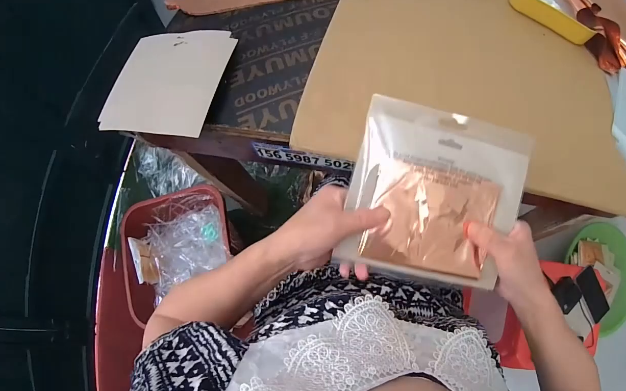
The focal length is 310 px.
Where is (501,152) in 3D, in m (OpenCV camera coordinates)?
(0.213, -0.050, 0.308)

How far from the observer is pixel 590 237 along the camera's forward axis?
96.1 centimetres

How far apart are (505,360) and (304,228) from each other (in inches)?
25.26

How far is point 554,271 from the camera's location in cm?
59.0

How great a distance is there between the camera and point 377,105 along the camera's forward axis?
13.25 inches

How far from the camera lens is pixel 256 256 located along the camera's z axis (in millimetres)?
321

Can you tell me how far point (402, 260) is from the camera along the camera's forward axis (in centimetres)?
32.5

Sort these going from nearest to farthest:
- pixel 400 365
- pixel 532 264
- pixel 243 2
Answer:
pixel 400 365 < pixel 532 264 < pixel 243 2

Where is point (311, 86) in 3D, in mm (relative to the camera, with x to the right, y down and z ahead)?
(-6, -139, 388)

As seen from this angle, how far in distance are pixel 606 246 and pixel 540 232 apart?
806mm

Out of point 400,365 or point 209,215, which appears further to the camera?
point 209,215

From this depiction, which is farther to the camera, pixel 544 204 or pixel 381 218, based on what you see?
pixel 544 204

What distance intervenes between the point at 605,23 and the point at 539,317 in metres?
0.552

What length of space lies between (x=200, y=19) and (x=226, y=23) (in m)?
0.068

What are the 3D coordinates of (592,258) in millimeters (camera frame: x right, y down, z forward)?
(1155, 281, 911)

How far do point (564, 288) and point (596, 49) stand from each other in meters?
0.563

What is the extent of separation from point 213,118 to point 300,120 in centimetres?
13.1

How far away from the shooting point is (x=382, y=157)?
12.98 inches

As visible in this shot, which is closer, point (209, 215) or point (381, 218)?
point (381, 218)

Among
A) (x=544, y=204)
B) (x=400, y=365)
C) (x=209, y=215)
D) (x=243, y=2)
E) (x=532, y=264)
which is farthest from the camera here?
(x=209, y=215)

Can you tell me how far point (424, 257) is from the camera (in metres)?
0.320

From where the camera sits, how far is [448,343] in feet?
0.822

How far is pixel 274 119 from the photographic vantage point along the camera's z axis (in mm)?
391
